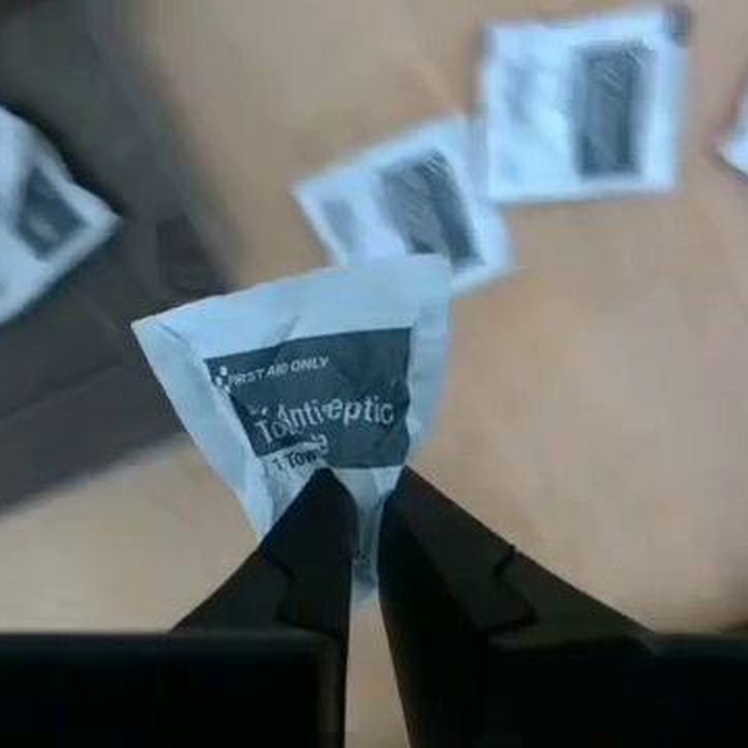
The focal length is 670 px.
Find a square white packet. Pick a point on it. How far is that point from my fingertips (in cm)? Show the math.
Where the fingertips would meet: pixel (358, 492), depth ≈ 10.9 cm
Square white packet: pixel (582, 79), depth ≈ 19.1 cm
Forward = object depth - fingertip depth = 19.1 - 10.9 = 8.2 cm
Right of the fingertips ≈ 7.3 cm
Down from the fingertips ≈ -10.4 cm
Total distance = √(forward² + right² + down²) = √(8.2² + 7.3² + (-10.4)²) = 15.1 cm
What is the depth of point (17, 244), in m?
0.204
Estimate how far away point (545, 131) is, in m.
0.196
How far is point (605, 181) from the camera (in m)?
0.200
